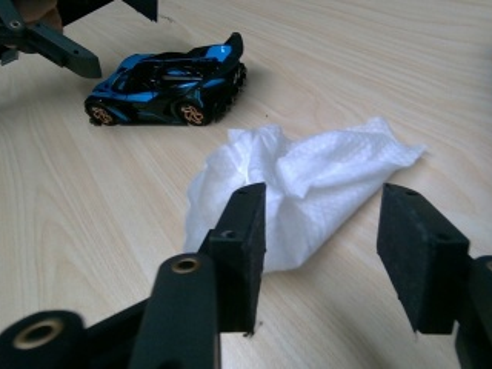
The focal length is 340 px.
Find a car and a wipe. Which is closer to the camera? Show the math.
Car: pixel (169, 88), depth ≈ 23.8 cm
Wipe: pixel (323, 172), depth ≈ 17.2 cm
Compare the depths: 17.2 < 23.8
Answer: wipe
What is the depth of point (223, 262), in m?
0.070
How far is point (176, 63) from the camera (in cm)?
24.8
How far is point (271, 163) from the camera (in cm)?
17.3
